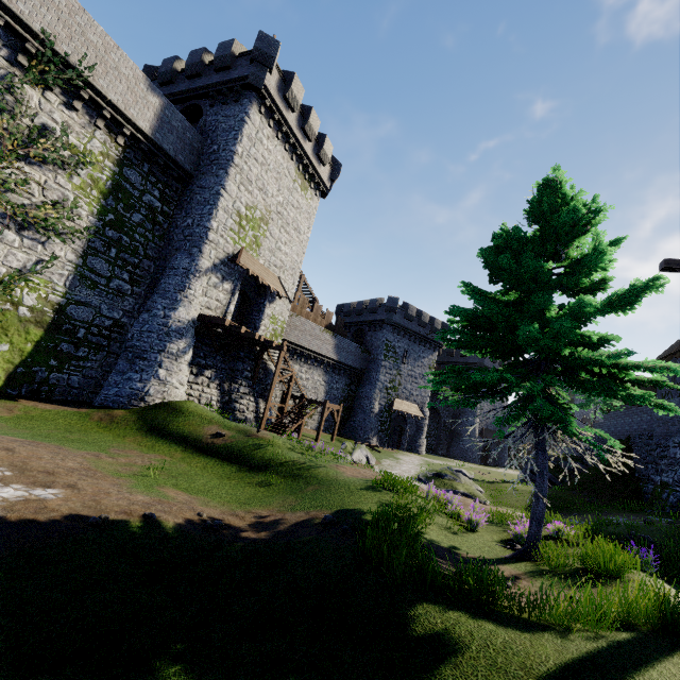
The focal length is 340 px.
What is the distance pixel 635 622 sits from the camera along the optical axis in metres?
4.78

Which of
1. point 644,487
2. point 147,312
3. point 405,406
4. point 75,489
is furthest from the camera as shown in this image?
point 405,406

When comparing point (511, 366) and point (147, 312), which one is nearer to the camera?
point (511, 366)

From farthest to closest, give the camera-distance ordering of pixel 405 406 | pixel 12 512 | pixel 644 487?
pixel 405 406 > pixel 644 487 > pixel 12 512

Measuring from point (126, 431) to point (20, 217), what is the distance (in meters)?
9.55

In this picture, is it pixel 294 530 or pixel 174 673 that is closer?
pixel 174 673

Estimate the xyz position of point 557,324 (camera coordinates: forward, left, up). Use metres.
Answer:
(7.09, -4.53, 0.32)

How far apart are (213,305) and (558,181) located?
17.1 meters

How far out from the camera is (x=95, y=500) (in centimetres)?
687

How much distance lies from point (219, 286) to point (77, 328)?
281 inches

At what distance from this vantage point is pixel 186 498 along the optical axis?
8.77 meters

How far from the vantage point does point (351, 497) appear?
962 cm

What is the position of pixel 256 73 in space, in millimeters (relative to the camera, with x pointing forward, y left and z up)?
(20094, 4929, 15730)

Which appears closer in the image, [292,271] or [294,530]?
[294,530]

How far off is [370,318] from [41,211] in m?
32.3

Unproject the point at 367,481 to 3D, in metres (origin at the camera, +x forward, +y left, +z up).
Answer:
(11.48, -0.92, -4.79)

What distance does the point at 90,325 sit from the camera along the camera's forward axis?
1677 cm

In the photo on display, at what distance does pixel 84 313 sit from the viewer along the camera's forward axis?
1644 cm

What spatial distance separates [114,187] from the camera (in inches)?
664

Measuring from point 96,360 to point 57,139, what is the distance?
9.91 metres

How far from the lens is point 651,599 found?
471cm

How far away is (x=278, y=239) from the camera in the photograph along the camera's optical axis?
2458 cm

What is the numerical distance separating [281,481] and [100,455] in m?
5.78
